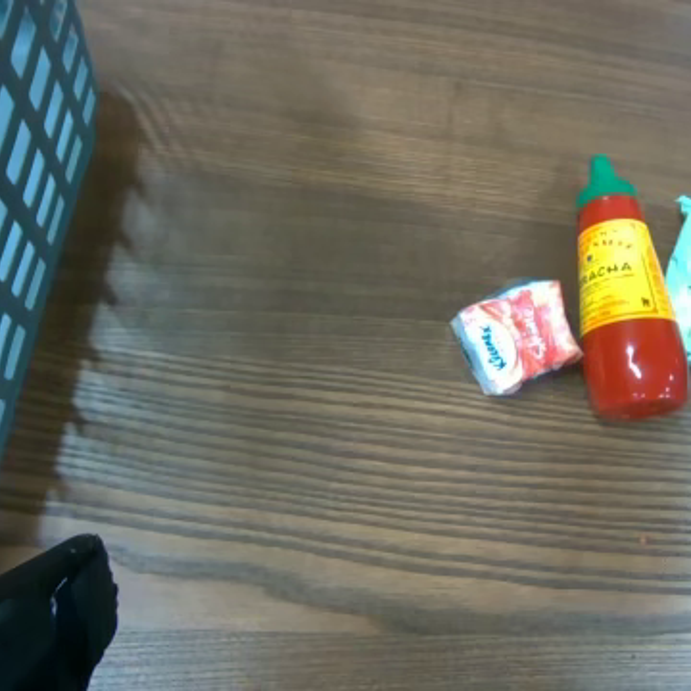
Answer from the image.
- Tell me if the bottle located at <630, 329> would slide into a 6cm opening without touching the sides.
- yes
